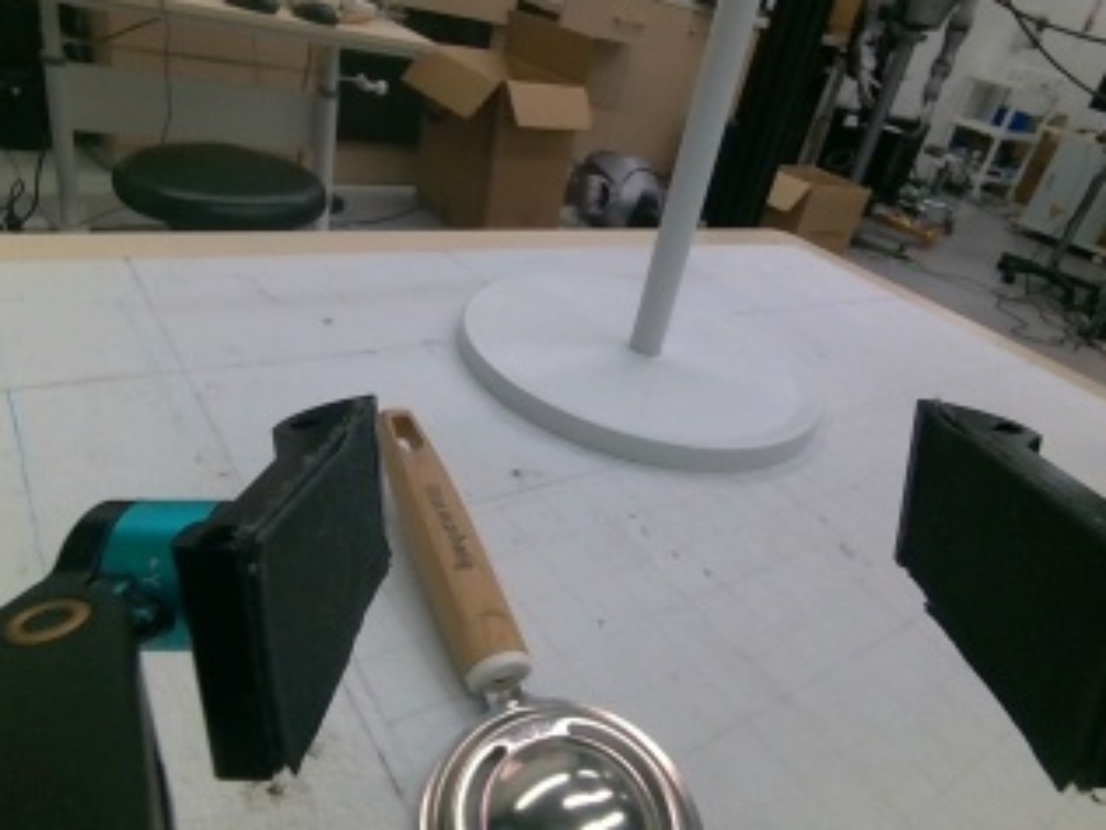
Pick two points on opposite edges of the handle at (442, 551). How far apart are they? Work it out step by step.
Actual span: about 2.4 cm
Edge pixels: (415, 563), (479, 535)
Apparent span = sqrt((479 - 415)^2 + (563 - 535)^2) = 70 px
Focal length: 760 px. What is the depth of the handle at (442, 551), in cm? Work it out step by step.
Depth = focal length * actual span / apparent span = 760 * 2.4 / 70 = 26.1 cm
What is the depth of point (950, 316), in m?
0.671
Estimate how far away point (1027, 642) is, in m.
0.078
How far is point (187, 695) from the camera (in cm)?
20.9
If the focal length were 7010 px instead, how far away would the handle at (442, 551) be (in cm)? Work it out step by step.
Depth = focal length * actual span / apparent span = 7010 * 2.4 / 70 = 240.3 cm
